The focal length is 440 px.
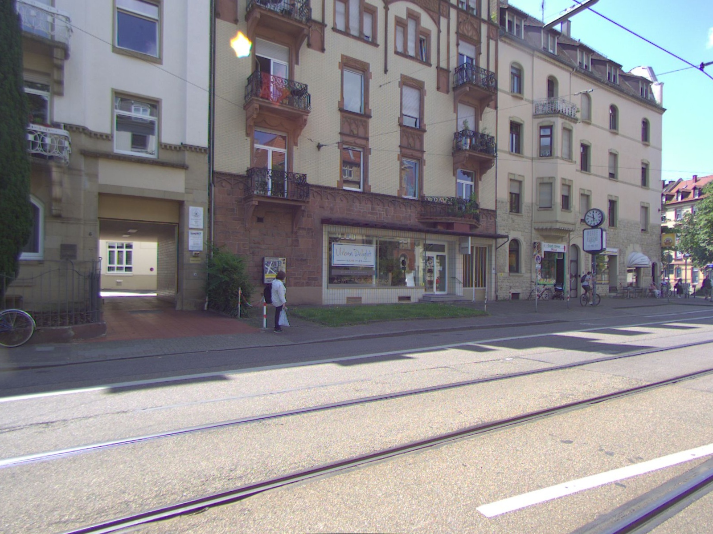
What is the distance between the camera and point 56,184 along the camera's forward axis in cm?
1324

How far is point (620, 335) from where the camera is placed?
1136 centimetres

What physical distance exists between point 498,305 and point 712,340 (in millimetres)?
10249

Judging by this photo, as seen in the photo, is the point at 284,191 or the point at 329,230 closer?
the point at 284,191

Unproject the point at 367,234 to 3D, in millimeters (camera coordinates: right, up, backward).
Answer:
(528, 1517, -21550)

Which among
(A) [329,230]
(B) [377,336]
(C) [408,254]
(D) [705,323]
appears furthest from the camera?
(C) [408,254]

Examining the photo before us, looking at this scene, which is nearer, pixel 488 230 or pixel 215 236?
pixel 215 236

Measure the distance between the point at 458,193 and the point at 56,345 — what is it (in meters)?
19.5

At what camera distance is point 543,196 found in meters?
27.5

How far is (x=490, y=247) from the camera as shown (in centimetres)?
2555

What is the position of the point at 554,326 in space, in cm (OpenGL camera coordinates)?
(606, -176, -1344)

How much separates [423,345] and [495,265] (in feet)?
58.5

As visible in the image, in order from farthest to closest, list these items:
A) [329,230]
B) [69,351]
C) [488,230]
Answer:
1. [488,230]
2. [329,230]
3. [69,351]

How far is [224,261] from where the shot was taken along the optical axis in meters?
14.4

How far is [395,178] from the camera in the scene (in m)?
21.7

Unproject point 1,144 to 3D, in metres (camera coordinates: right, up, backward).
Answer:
(-7.29, 2.41, -8.98)

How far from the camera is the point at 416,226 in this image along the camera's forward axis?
2122cm

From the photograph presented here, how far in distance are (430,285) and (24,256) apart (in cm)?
1745

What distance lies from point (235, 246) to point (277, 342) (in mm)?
8109

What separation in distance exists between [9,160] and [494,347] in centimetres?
1073

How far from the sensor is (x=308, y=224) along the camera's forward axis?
1899 cm

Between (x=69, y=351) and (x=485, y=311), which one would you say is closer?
(x=69, y=351)

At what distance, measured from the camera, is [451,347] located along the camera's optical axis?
9236 millimetres
